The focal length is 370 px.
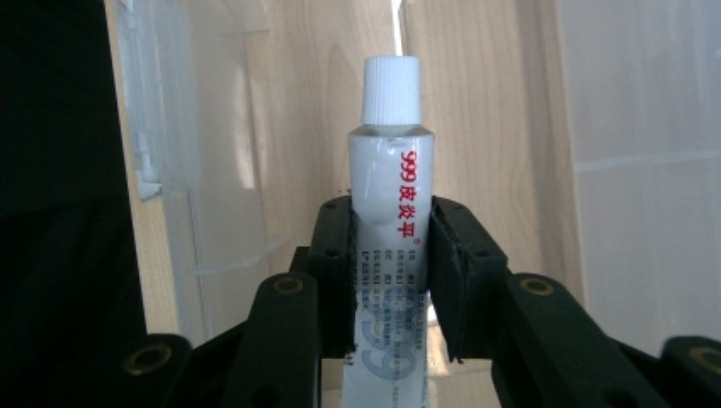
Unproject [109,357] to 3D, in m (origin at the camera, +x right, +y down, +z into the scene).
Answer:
(-0.039, 0.024, 0.058)

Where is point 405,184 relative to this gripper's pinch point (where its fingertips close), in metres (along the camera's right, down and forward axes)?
(0.002, -0.013, -0.022)

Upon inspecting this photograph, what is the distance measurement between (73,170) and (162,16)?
141 mm

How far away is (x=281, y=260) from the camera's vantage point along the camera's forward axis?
0.701 ft

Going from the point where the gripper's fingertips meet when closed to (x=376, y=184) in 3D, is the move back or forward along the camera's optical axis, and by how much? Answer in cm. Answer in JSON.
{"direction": "back", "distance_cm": 2.2}

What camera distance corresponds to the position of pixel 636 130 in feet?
0.721

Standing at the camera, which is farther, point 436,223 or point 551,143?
point 551,143

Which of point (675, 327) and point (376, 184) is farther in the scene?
point (675, 327)

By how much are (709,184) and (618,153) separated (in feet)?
0.197

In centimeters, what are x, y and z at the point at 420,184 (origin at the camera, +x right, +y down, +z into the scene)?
(1.5, -0.5, 9.1)

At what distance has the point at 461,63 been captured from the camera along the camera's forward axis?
214mm

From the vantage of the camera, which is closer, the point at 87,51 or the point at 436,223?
the point at 436,223

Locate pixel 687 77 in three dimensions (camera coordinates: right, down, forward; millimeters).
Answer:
(197, -77, 220)

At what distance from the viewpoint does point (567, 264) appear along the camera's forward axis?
8.69 inches

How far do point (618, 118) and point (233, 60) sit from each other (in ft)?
0.749

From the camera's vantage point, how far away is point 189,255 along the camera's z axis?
211mm

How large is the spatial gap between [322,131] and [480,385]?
0.178 meters

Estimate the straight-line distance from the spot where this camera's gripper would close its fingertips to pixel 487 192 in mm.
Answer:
125

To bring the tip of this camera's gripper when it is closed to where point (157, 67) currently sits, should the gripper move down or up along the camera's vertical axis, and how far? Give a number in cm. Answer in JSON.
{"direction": "up", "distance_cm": 5.1}

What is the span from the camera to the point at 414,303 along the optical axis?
0.317ft

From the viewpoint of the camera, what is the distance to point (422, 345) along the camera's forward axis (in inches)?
3.94

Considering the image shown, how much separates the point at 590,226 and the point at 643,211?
0.112ft

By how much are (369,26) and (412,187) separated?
0.156 m

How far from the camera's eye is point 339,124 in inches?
8.36

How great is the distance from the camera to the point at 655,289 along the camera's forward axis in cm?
22.3
